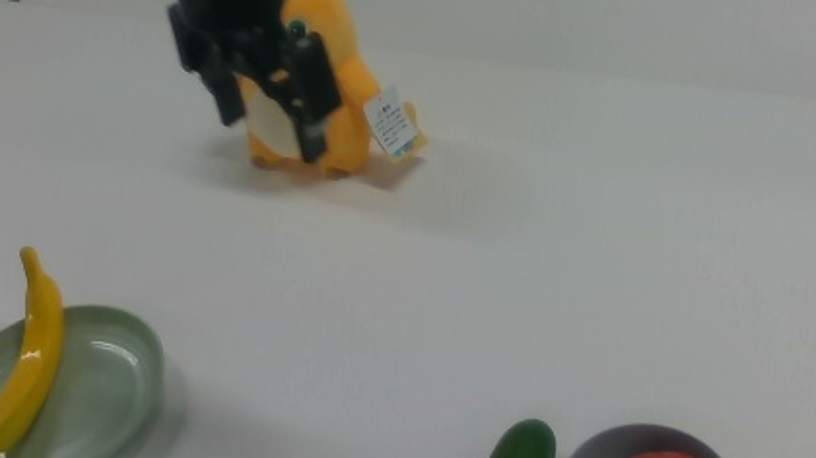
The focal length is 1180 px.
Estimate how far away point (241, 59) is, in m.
0.80
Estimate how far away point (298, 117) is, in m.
0.81
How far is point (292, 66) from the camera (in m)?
0.78
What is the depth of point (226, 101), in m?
0.89
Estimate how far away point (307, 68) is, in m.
0.78
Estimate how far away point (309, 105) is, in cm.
78.8
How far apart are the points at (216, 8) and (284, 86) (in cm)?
7.6
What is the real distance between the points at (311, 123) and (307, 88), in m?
0.03
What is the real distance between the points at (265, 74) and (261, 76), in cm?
0.3
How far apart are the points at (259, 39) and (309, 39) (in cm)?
3.7
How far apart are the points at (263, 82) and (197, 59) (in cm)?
9.7
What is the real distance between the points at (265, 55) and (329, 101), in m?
0.05
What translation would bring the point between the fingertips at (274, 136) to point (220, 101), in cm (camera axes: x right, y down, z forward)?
-4.2, -2.6, 1.0
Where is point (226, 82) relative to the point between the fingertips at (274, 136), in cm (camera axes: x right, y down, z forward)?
-3.7, -4.0, 0.8
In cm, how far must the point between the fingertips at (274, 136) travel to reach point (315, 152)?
5.6
